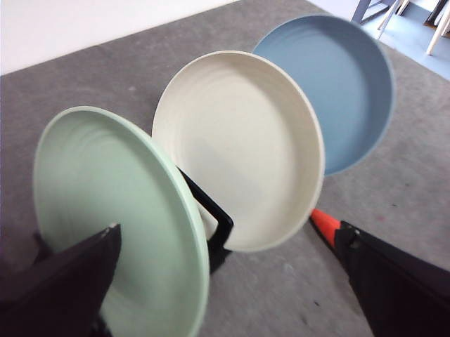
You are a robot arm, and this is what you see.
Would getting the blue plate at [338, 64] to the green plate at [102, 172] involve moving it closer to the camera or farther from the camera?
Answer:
Closer
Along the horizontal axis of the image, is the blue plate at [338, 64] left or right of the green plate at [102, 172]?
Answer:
Right
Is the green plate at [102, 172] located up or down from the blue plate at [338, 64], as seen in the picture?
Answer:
Down
